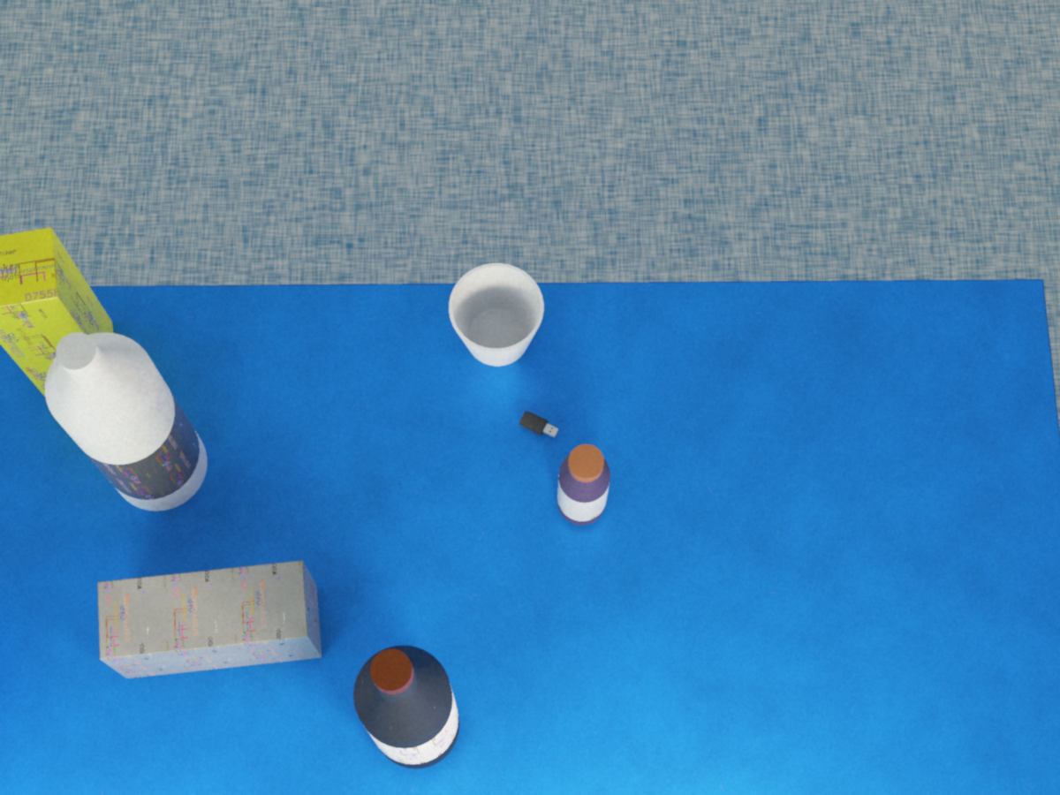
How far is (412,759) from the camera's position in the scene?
143.6 cm

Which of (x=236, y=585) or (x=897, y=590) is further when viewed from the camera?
(x=897, y=590)

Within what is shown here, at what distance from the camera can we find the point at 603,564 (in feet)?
5.13

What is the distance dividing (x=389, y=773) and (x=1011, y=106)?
1504 mm

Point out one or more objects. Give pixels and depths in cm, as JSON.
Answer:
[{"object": "box", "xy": [208, 619], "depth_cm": 144.4}, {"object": "plug", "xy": [537, 424], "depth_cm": 159.4}]

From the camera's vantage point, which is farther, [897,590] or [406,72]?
[406,72]

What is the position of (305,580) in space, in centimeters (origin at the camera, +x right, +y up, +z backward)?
(-19.1, -15.5, -146.4)

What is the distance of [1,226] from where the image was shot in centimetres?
245.2

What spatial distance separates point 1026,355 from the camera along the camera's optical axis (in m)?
1.63

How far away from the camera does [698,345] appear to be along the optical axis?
1630mm

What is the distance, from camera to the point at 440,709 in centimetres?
132.8

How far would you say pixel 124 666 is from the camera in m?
1.48

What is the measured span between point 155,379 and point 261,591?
20.7 centimetres

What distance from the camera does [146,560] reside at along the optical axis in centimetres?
156.5

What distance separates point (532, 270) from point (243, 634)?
1089 mm

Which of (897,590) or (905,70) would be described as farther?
(905,70)

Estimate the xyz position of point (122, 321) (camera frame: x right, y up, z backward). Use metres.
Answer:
(-0.386, 0.072, -1.637)

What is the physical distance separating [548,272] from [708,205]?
251 millimetres
